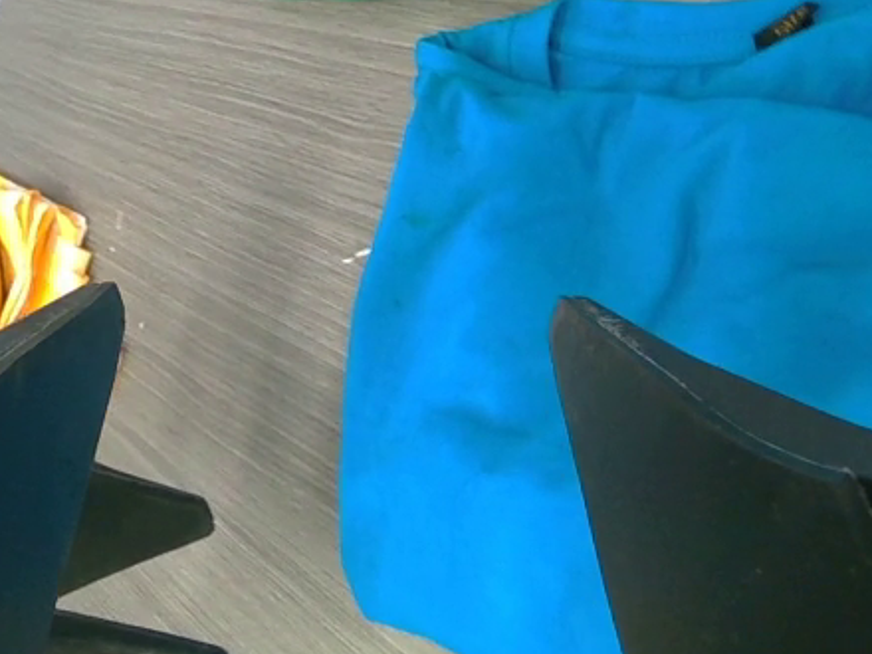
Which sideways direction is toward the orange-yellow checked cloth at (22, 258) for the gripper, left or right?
Left

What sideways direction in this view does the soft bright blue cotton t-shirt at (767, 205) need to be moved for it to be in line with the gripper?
Left

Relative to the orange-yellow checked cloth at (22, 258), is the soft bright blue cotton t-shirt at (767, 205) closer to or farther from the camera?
Closer

